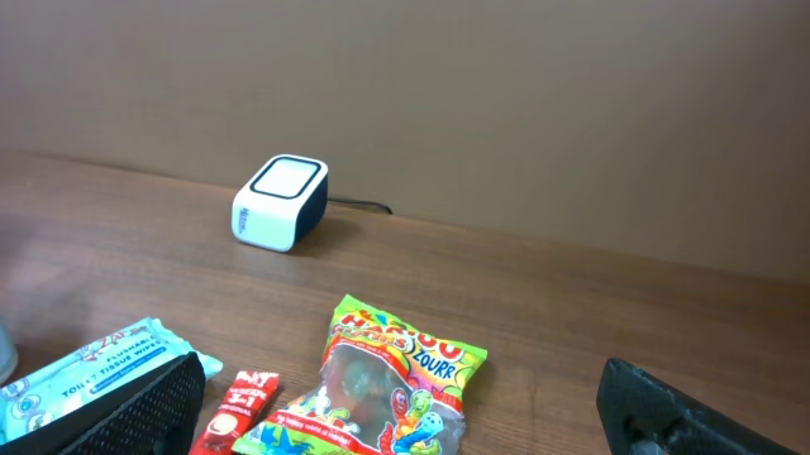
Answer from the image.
Question: Judging sizes from this photo as if everything were the same distance away, would you underestimate or overestimate the size of the red stick sachet at <255, 386> relative to the white barcode scanner?
Answer: overestimate

Question: Using a camera frame where z increases straight out from the lens, is the z value of the red stick sachet at <255, 386> larger than that of the white barcode scanner?
Answer: no

